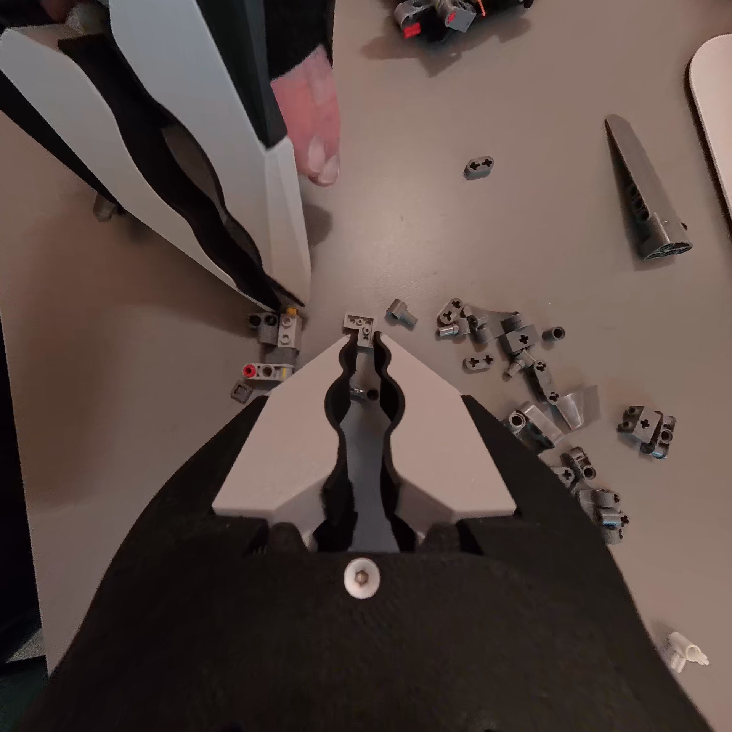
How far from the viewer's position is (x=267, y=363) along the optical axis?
0.147 m

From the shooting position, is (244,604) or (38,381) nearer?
(244,604)

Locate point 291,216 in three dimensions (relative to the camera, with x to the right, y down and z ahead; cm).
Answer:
(-2.5, -5.1, 10.4)

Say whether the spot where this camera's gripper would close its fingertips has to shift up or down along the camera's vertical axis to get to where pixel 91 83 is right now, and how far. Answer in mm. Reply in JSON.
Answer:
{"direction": "up", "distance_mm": 59}

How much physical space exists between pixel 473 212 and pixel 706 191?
13.9 centimetres

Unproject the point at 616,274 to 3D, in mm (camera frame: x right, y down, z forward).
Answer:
(138, -50, 169)

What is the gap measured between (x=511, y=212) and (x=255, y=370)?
160 mm

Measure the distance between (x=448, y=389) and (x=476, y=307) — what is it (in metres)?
0.081

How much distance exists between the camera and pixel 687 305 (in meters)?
0.170

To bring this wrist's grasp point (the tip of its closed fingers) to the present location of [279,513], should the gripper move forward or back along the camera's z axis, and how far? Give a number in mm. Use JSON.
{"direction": "back", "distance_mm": 90}

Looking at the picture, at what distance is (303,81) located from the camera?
92 mm

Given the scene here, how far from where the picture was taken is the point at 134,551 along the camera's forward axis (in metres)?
0.056

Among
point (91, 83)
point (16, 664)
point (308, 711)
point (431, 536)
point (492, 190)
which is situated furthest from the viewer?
point (16, 664)

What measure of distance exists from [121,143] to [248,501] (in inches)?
4.27

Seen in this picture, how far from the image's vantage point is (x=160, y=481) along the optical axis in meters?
0.144

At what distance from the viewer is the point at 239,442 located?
0.256 feet

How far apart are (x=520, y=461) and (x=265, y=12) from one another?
5.03 inches

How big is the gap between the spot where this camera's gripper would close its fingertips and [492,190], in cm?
10.8

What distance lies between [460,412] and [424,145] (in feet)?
0.515

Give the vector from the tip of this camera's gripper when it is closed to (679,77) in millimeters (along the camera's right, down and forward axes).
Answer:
(187, -157, 31)

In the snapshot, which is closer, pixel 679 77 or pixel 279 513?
pixel 279 513

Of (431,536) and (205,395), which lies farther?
(205,395)

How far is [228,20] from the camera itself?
0.067m

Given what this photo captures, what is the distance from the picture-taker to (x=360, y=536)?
0.148 meters

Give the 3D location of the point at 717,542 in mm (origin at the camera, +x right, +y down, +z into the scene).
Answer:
(181, 91, 159)

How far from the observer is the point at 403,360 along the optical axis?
0.111m

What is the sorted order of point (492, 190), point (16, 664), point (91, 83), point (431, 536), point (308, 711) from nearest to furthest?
point (308, 711) → point (431, 536) → point (91, 83) → point (492, 190) → point (16, 664)
